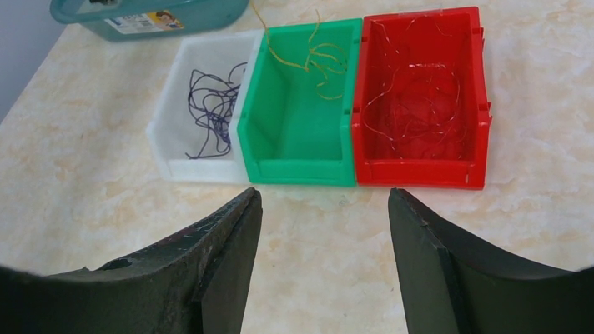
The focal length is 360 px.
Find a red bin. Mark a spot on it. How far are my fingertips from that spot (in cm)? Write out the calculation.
Where the fingertips would meet: pixel (326, 194), depth ~ 14.9 cm
Red bin: pixel (420, 174), depth ~ 34.3 cm
Forward = object depth - fingertip depth = 34.3 - 14.9 = 19.4 cm
Right of the fingertips ~ 8.4 cm
Down from the fingertips ~ 0.8 cm
Distance = sqrt(forward**2 + right**2 + down**2) = sqrt(19.4**2 + 8.4**2 + 0.8**2) = 21.2 cm
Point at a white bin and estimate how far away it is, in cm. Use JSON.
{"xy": [198, 169], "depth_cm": 41.4}
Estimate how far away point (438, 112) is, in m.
0.41
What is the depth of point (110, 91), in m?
0.59
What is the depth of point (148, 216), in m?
0.45
